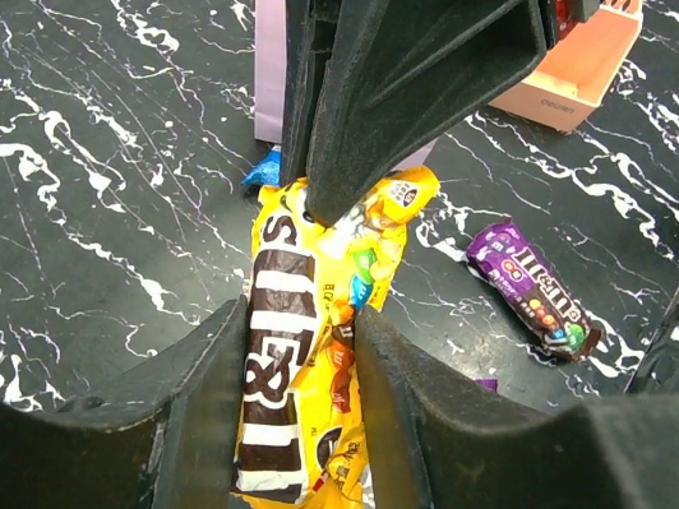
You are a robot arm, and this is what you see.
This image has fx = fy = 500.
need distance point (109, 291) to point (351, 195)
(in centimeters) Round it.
About 30 cm, straight-line.
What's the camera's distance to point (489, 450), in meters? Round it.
I'd estimate 0.05 m.
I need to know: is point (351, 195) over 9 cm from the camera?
yes
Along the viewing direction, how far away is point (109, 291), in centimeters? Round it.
Estimated at 38 cm.
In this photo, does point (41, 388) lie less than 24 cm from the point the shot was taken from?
no
